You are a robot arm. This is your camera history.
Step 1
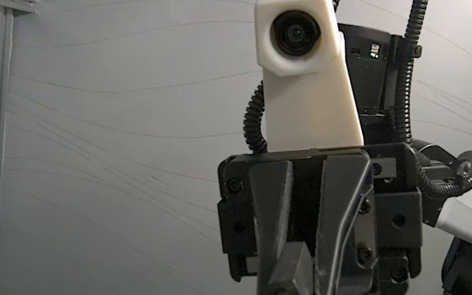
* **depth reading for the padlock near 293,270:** 128mm
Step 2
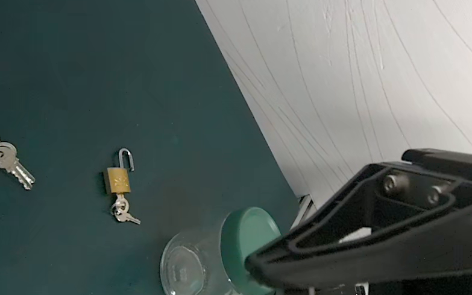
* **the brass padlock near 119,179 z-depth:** 431mm
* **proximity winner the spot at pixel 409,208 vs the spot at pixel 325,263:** The spot at pixel 325,263
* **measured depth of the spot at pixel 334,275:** 109mm
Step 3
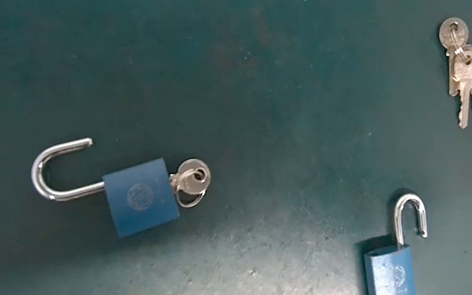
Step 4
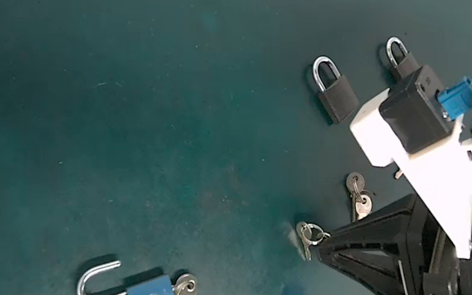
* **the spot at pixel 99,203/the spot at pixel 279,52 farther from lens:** The spot at pixel 279,52
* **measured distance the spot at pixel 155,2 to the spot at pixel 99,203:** 127mm
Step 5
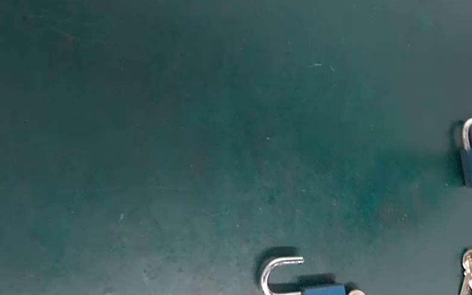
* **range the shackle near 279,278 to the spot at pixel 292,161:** 57mm
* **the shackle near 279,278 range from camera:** 210mm
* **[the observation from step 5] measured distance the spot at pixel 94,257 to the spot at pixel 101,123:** 54mm
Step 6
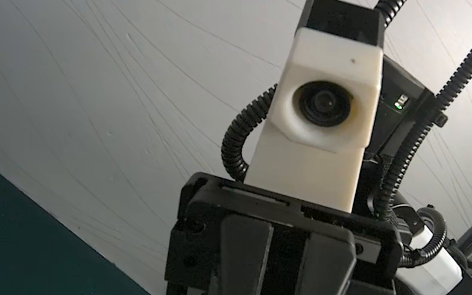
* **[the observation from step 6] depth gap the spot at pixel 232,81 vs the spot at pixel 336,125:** 577mm
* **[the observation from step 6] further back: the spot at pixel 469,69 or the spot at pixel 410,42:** The spot at pixel 410,42
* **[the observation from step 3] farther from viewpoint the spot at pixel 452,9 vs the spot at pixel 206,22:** The spot at pixel 452,9
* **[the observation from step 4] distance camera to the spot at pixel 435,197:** 198mm
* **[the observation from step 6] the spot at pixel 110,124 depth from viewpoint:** 770mm
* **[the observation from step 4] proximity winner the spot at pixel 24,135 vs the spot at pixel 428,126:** The spot at pixel 428,126
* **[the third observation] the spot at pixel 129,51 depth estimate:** 181mm
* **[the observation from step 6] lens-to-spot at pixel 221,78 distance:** 719mm
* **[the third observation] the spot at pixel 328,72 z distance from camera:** 199mm
